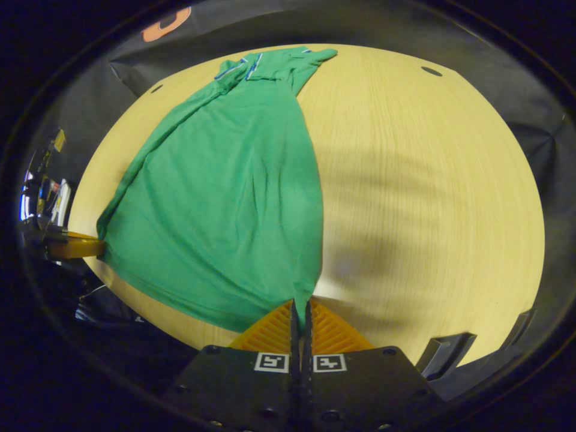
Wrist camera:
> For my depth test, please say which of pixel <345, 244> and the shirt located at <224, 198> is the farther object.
shirt located at <224, 198>
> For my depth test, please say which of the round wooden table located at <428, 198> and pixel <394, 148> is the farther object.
pixel <394, 148>
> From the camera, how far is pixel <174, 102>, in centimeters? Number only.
29.0
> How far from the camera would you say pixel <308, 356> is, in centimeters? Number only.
6.8
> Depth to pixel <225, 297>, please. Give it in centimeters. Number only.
14.8
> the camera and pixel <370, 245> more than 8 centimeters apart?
Yep.
